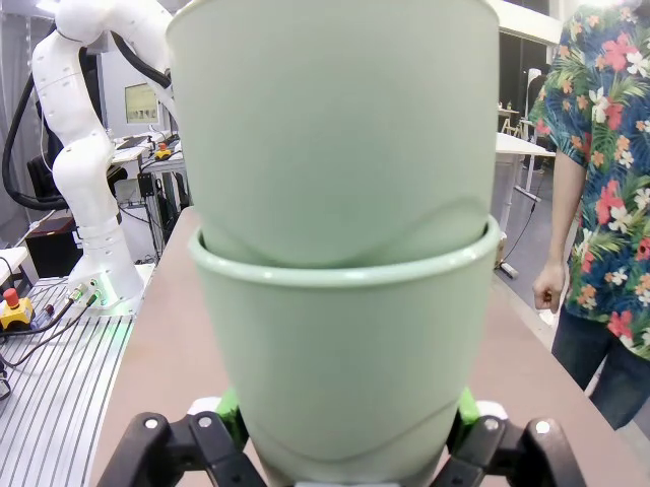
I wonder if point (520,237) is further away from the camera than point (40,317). Yes
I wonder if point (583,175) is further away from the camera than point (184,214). No
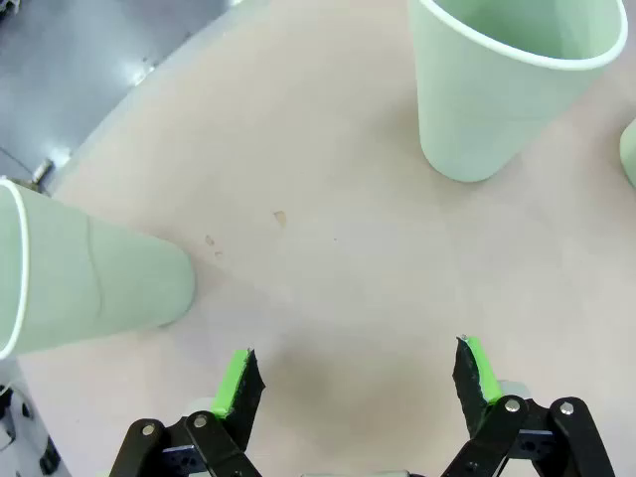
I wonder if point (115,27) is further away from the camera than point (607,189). Yes
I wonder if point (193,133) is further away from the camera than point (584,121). Yes
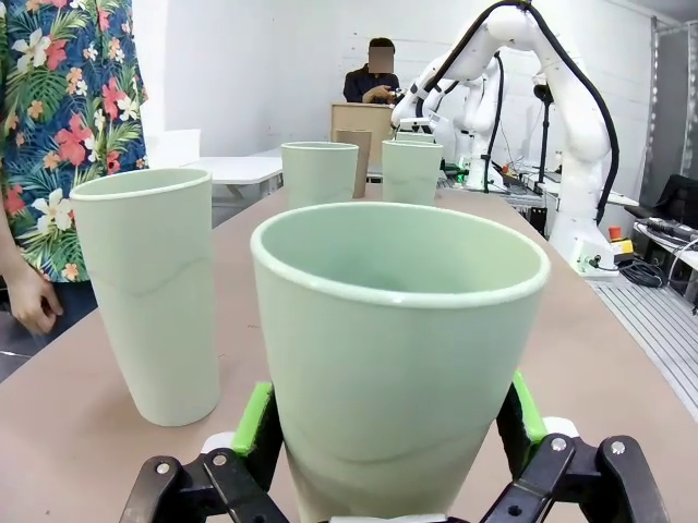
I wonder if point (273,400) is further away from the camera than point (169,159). No
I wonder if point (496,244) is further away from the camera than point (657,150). No
